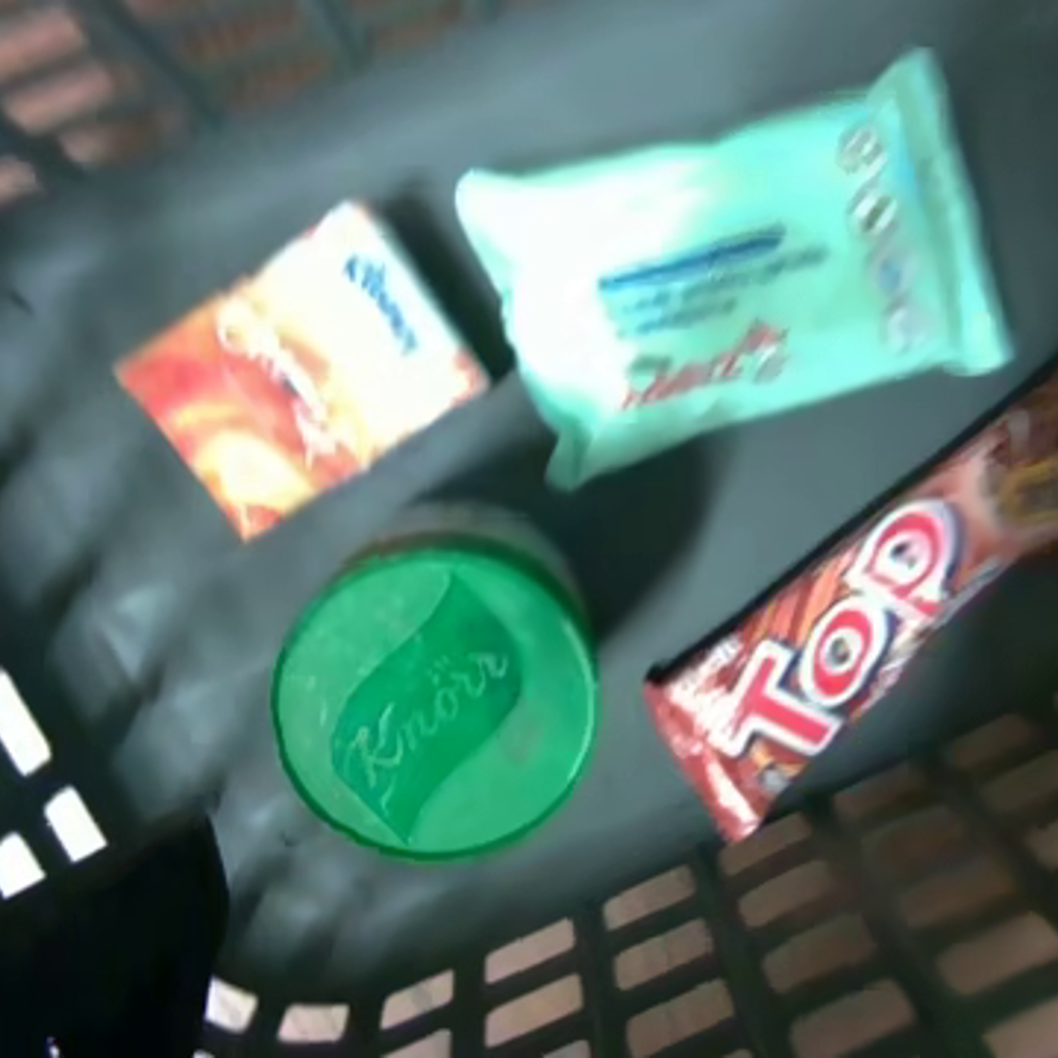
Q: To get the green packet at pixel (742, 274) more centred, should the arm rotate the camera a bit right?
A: yes
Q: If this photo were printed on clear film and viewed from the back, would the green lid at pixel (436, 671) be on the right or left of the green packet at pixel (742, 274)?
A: right
